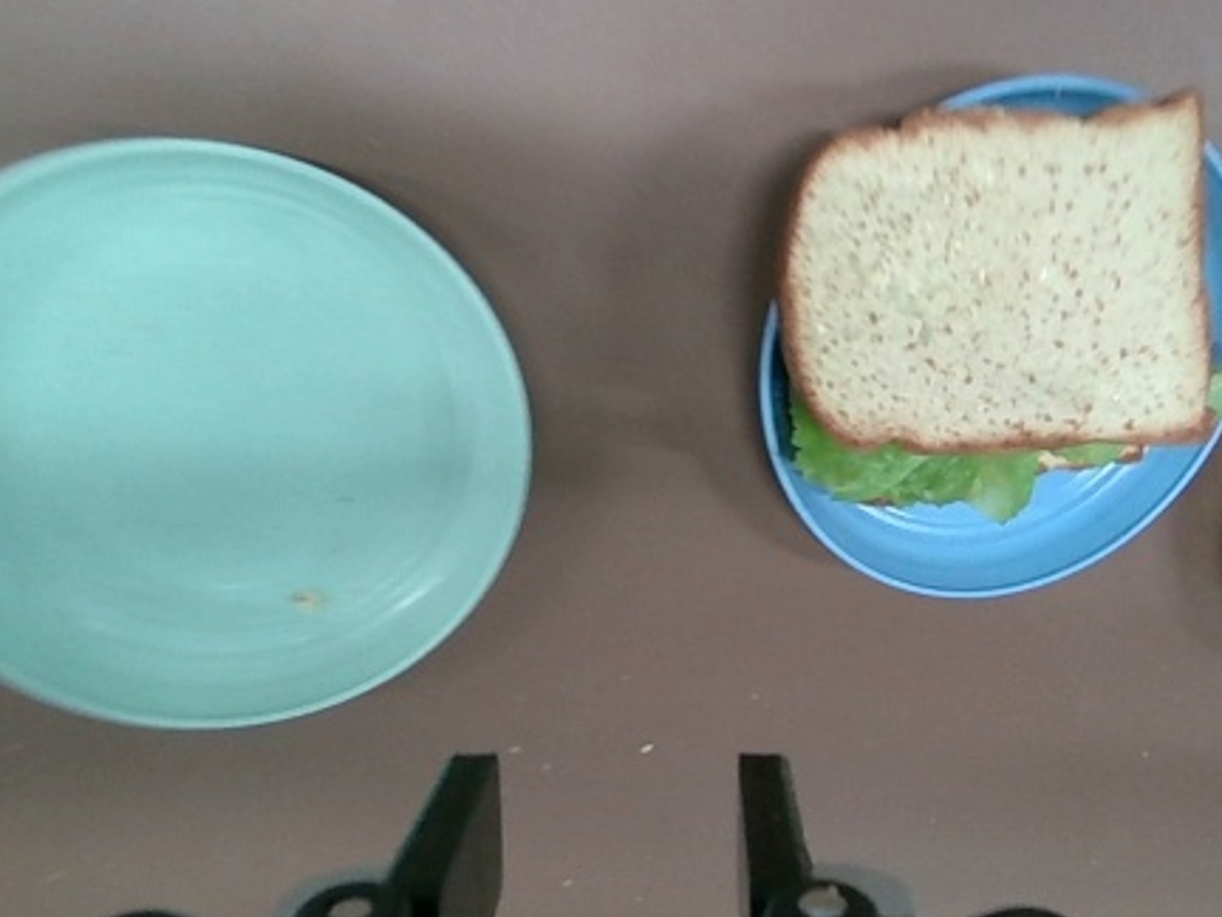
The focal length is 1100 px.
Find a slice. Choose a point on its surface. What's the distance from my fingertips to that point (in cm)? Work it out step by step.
Where the fingertips would meet: at (616, 814), depth ≈ 16.4 cm
Slice: at (994, 267), depth ≈ 35.1 cm
Forward = object depth - fingertip depth = 35.1 - 16.4 = 18.7 cm
Right of the fingertips ≈ 10.9 cm
Down from the fingertips ≈ -10.5 cm
Straight-line distance = √(forward² + right² + down²) = √(18.7² + 10.9² + (-10.5)²) = 24.1 cm
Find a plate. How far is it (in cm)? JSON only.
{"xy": [176, 431], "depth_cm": 35.5}
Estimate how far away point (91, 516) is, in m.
0.358
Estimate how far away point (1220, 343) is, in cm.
42.8
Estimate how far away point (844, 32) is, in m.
0.369
